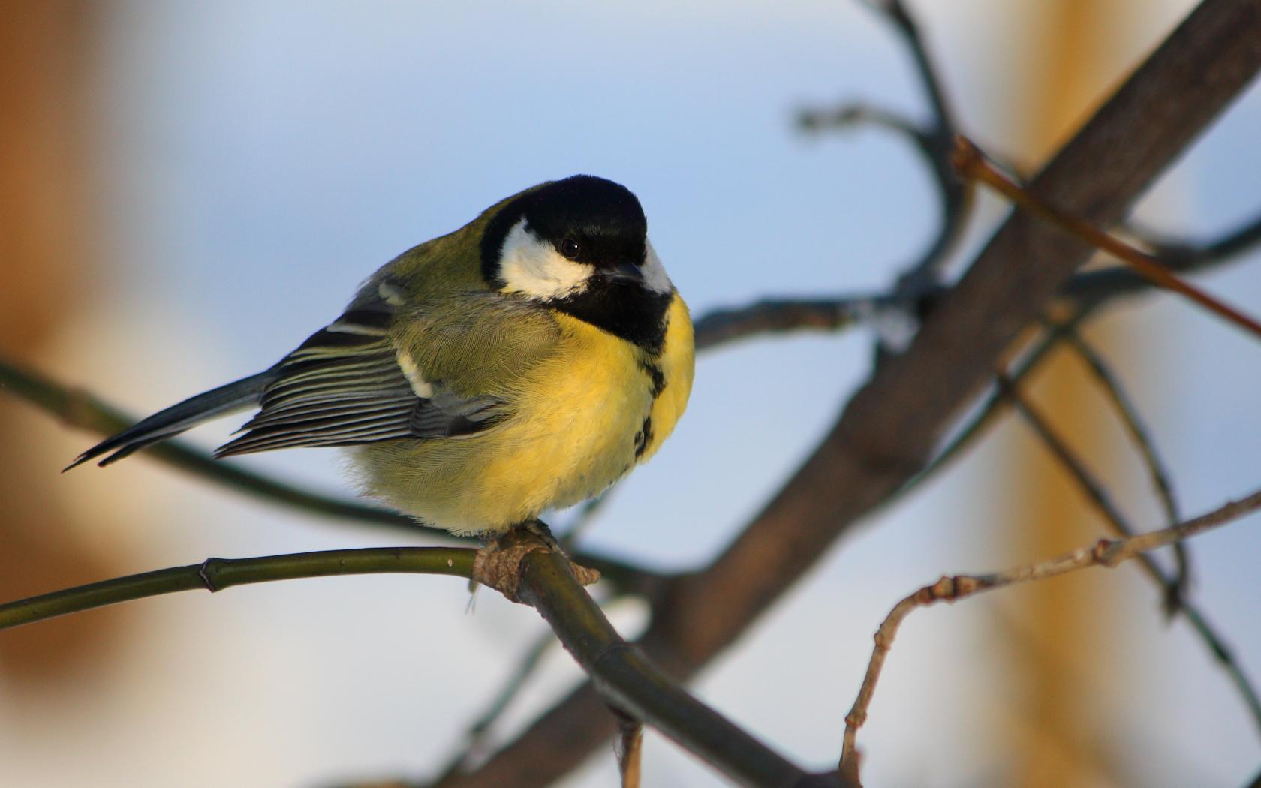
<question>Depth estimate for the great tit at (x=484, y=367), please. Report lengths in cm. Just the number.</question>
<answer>32.3</answer>
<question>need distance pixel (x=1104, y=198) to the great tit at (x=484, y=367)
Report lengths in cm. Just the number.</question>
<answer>11.2</answer>
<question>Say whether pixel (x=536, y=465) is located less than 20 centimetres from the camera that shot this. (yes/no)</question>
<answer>No.</answer>
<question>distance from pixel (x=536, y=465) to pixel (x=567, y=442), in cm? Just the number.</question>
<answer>0.7</answer>
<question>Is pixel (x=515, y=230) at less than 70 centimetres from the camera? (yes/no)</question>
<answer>Yes.</answer>
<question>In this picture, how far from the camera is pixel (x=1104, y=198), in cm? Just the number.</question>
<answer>29.3</answer>
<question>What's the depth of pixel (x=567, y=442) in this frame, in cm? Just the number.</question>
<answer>31.1</answer>
